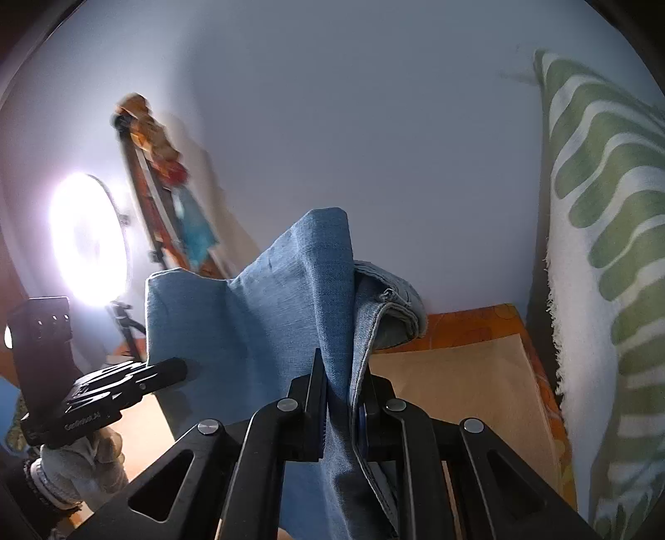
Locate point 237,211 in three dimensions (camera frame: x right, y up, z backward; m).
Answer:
(-0.156, 0.116, -0.374)

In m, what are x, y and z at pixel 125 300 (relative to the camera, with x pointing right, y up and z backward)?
(-0.434, -0.033, -0.396)

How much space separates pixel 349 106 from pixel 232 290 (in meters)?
0.27

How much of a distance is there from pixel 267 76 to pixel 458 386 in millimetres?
489

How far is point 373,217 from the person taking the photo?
35.4 cm

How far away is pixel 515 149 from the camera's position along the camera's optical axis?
25.5cm

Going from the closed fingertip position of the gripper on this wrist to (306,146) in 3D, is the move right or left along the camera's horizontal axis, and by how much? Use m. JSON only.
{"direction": "left", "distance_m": 0.040}

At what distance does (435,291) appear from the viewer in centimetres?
40.4

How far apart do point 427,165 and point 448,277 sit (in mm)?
181

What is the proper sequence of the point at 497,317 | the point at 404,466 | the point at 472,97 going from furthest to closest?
the point at 497,317 > the point at 472,97 > the point at 404,466

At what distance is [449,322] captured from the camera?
0.40 meters

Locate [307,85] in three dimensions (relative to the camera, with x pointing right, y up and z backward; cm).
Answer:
(-3.6, 25.6, -25.5)

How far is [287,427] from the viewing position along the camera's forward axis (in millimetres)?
71

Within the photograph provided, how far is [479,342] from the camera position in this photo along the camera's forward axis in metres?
0.34

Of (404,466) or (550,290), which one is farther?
(550,290)

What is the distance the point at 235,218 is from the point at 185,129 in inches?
6.94

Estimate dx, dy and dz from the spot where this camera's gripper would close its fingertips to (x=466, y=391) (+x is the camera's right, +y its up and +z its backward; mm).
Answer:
(172, -106, -155)

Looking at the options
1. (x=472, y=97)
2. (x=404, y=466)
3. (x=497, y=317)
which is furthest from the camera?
(x=497, y=317)

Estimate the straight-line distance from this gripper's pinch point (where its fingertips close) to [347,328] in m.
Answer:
0.03

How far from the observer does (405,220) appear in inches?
13.74

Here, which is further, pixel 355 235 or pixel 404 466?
pixel 355 235

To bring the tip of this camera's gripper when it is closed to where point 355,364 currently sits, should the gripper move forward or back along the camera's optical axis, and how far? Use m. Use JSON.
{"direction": "back", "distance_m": 0.037}

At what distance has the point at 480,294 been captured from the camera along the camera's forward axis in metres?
0.39

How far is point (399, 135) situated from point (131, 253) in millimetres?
539

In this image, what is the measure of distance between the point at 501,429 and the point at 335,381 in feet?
0.89

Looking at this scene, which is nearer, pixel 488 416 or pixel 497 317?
pixel 488 416

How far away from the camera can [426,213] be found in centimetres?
33.7
